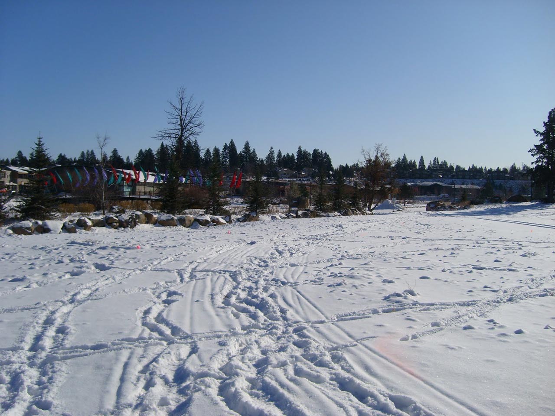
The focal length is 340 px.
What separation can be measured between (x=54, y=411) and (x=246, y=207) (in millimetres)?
27017

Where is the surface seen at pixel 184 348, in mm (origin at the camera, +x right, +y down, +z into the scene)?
(-995, 1501, 3684)

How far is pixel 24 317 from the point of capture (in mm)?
4508

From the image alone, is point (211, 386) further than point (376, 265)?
No

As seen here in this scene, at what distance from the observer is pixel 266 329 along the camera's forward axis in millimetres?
4164

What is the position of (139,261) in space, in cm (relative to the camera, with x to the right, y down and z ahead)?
(-313, 121, 779)

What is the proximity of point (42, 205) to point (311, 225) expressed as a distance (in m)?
15.6

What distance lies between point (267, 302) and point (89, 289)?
10.1 feet

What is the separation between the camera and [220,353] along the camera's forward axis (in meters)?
3.55

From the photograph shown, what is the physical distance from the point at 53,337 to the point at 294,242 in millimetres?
7625

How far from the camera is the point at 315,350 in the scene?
3568 mm

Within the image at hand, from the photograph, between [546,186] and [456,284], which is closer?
[456,284]

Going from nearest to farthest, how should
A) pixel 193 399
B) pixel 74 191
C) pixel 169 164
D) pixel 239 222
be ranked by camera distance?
pixel 193 399, pixel 239 222, pixel 169 164, pixel 74 191

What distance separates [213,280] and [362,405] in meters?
4.17

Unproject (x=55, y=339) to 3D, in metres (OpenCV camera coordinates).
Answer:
(-2.52, 1.49, 3.91)

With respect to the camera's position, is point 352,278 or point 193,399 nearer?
point 193,399

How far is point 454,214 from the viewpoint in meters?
23.5

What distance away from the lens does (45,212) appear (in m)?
19.5

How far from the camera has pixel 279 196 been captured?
60.1 meters

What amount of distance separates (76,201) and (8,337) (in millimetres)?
28766

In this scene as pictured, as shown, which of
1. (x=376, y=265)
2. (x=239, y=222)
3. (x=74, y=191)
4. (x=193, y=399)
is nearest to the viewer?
(x=193, y=399)

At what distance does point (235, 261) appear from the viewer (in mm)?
7973

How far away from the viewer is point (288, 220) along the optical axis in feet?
59.1
